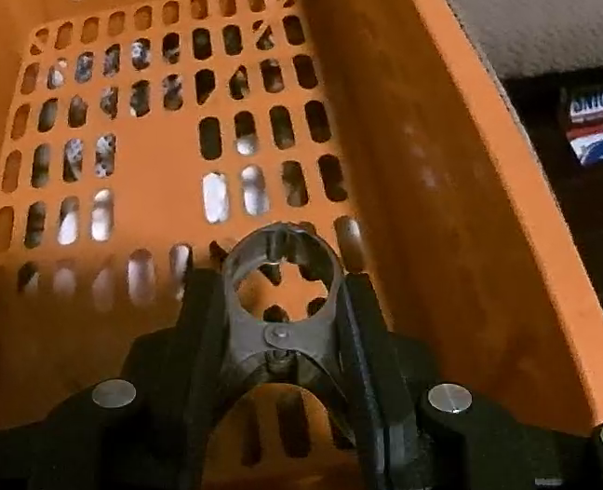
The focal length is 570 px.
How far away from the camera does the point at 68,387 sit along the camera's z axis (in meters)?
0.20

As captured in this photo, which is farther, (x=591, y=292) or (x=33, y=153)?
(x=33, y=153)

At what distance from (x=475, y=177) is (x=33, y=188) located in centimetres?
19.8

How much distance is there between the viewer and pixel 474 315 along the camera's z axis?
0.17 meters

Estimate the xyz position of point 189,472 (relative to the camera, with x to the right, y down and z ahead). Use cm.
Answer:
(-1.4, 3.1, 7.2)

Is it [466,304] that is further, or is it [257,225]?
[257,225]

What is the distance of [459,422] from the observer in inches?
3.06

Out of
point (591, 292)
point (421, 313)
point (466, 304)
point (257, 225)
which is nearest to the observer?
point (591, 292)

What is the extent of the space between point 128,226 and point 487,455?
0.647 ft

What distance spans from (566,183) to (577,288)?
716 millimetres

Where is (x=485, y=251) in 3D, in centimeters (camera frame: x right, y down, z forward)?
(5.3, 0.3, 16.2)

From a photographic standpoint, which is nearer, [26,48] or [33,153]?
[33,153]

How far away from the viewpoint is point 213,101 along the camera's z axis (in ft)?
0.88

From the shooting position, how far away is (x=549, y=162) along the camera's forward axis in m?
0.78

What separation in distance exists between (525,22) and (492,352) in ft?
1.24

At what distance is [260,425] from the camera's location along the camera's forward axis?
19.8 centimetres

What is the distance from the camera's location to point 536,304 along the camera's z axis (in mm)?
138

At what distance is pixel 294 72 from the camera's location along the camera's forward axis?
271mm

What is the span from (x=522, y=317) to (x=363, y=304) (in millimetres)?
61

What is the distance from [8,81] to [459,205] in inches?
10.07

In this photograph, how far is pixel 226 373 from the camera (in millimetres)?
108

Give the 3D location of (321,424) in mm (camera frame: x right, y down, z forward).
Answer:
(7, 64, 196)

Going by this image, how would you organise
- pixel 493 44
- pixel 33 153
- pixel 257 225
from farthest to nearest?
pixel 493 44 → pixel 33 153 → pixel 257 225
